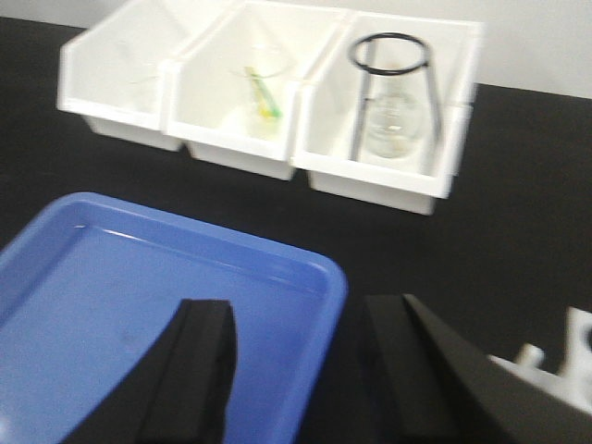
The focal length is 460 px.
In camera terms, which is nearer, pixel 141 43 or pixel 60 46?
pixel 141 43

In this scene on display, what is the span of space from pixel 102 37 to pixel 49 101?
0.15m

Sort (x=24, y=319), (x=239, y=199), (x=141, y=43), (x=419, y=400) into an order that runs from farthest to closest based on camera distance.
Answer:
(x=141, y=43) → (x=239, y=199) → (x=24, y=319) → (x=419, y=400)

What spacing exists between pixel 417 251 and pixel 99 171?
1.289 feet

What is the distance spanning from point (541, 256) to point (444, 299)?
0.353 feet

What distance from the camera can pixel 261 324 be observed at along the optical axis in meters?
0.41

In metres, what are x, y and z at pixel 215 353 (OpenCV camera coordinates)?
(-0.016, 0.028, 0.091)

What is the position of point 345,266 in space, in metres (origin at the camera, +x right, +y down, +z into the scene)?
(0.046, 0.056, 0.448)

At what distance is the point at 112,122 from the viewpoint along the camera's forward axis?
0.59 meters

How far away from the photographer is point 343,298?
400 mm

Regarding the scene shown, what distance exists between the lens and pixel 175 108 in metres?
0.53

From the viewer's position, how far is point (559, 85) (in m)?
0.60

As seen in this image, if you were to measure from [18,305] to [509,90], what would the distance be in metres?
0.64

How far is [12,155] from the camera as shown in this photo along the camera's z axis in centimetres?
60.9

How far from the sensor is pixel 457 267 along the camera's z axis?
43.9 centimetres

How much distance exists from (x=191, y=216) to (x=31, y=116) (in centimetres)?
34.1

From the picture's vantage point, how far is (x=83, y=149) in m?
0.61

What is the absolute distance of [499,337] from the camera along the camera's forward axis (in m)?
0.39

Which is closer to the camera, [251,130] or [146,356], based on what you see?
[146,356]

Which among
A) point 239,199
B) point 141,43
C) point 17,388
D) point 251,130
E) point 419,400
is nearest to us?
point 419,400

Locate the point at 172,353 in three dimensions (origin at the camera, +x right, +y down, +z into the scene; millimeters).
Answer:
(-25, 28, 91)

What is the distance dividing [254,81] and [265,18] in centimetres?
13.4

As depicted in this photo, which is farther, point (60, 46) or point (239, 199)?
point (60, 46)
